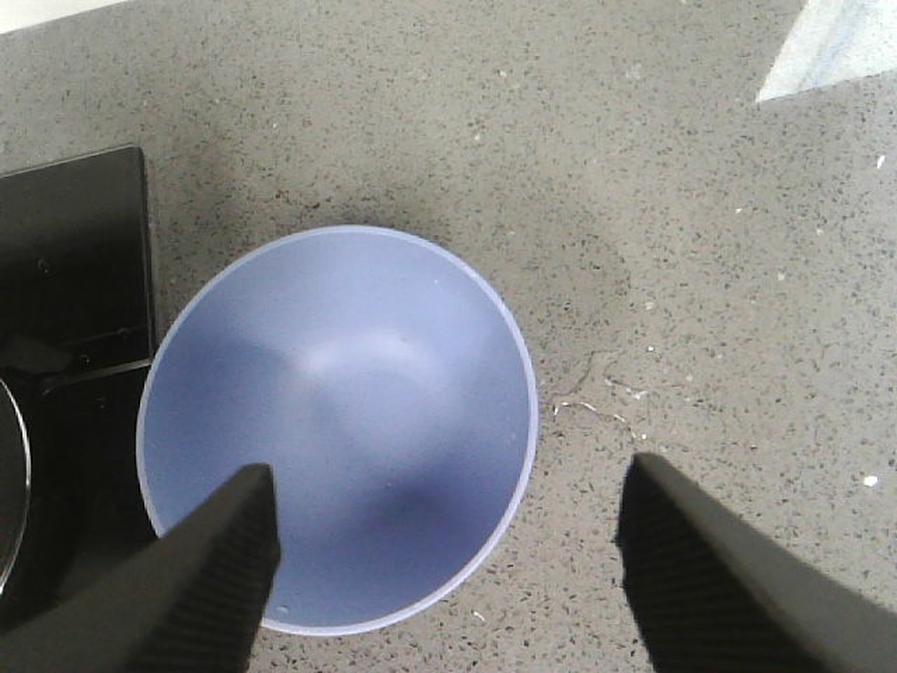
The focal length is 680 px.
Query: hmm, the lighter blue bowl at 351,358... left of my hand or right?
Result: left
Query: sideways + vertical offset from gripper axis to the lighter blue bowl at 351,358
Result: 4.7 cm to the left, 6.0 cm down
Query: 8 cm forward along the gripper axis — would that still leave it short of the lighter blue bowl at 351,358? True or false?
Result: true
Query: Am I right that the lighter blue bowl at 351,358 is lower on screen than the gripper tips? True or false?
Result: false
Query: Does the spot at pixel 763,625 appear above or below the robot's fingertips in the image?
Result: below
